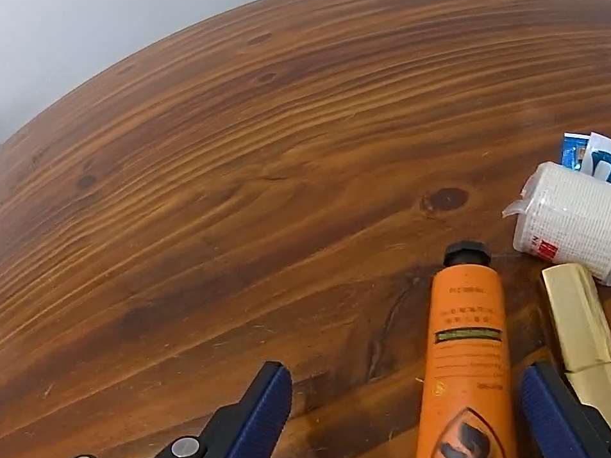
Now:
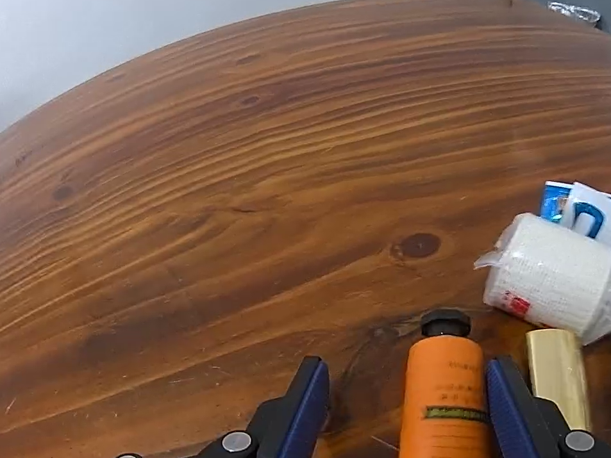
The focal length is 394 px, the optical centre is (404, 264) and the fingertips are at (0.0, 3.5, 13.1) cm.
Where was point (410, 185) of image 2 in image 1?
[433, 145]
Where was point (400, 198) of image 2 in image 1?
[425, 157]
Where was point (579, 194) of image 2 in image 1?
[596, 144]
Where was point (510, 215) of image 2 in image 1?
[533, 166]
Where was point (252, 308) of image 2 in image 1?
[291, 267]
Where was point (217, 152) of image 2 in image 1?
[240, 127]
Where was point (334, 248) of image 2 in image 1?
[367, 206]
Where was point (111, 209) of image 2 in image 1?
[139, 189]
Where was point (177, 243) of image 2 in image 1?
[211, 214]
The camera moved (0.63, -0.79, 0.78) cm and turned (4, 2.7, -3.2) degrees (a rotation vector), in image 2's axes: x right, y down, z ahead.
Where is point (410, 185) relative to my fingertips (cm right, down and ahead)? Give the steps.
In image 1: (433, 145)
Lens distortion: too large to triangulate
Depth by eye ≈ 19.8 cm
Right of the camera = (x − centre x) × depth ÷ focal length = (410 − 404) × 19.8 ÷ 394 = 0.3 cm
Down from the camera = (y − centre y) × depth ÷ focal length = (185 − 264) × 19.8 ÷ 394 = -4.0 cm
From the fingertips = (right, down, depth) − fingertips = (0.3, -4.0, 19.8) − (0.0, 3.5, 13.1) = (0.3, -7.5, 6.7) cm
If I closed now, would that point be between the fingertips? no
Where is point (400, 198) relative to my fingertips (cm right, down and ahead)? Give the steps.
In image 1: (425, 157)
Lens distortion: too large to triangulate
Depth by eye ≈ 19.1 cm
Right of the camera = (x − centre x) × depth ÷ focal length = (400 − 404) × 19.1 ÷ 394 = -0.2 cm
Down from the camera = (y − centre y) × depth ÷ focal length = (198 − 264) × 19.1 ÷ 394 = -3.2 cm
From the fingertips = (right, down, depth) − fingertips = (-0.2, -3.2, 19.1) − (0.0, 3.5, 13.1) = (-0.2, -6.7, 6.0) cm
If I closed now, would that point be between the fingertips? no
